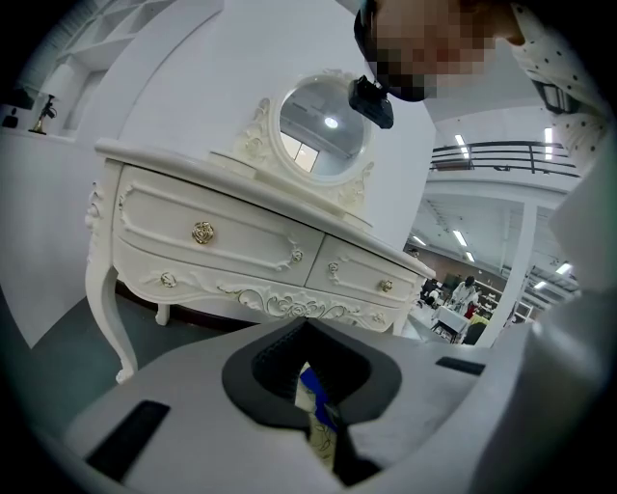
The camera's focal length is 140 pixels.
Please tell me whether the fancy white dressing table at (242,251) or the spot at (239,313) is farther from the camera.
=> spot at (239,313)
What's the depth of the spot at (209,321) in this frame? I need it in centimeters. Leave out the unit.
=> 66.2
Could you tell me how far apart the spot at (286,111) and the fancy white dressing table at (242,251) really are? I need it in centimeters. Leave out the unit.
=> 66.4
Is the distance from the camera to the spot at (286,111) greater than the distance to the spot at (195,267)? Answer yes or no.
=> yes
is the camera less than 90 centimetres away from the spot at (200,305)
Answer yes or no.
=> yes
